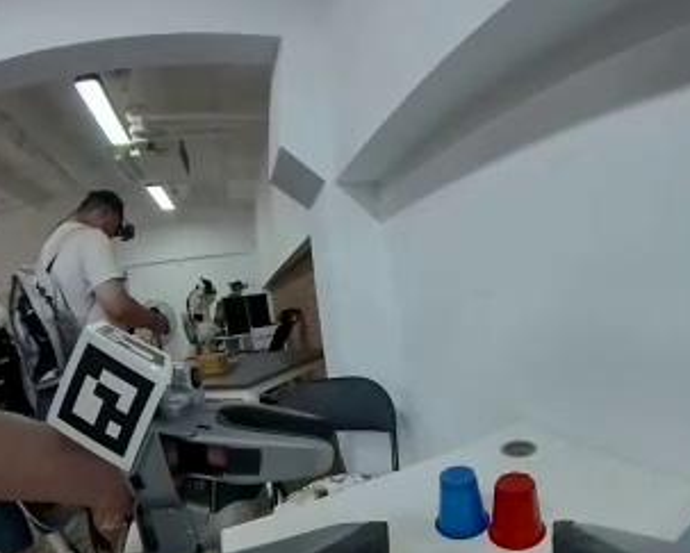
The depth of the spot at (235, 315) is 453.1 cm.
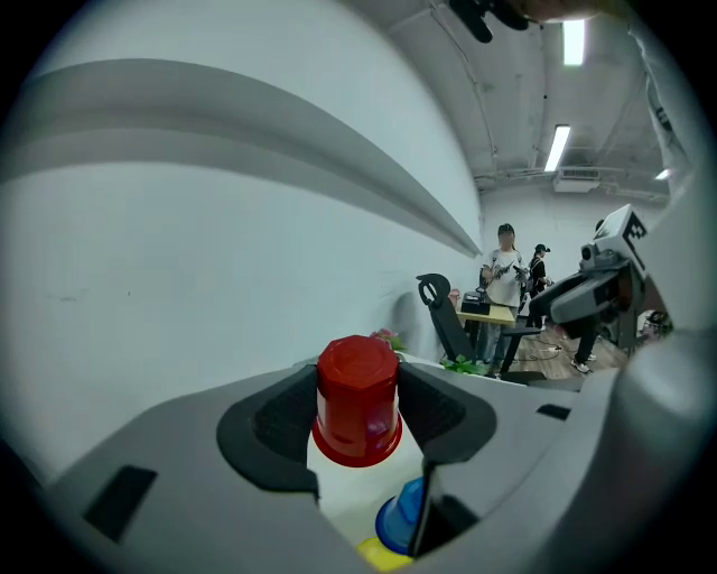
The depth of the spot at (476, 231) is 255.5 cm.
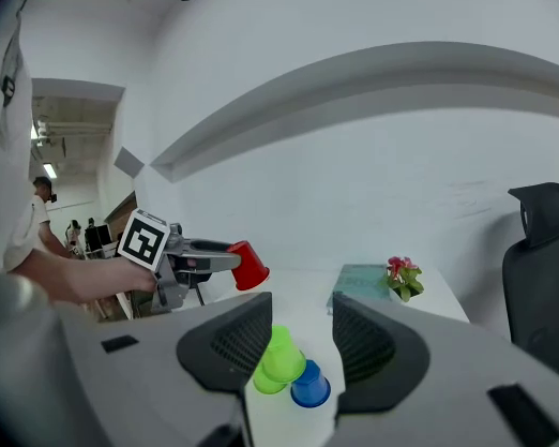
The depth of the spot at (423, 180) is 39.7 cm.
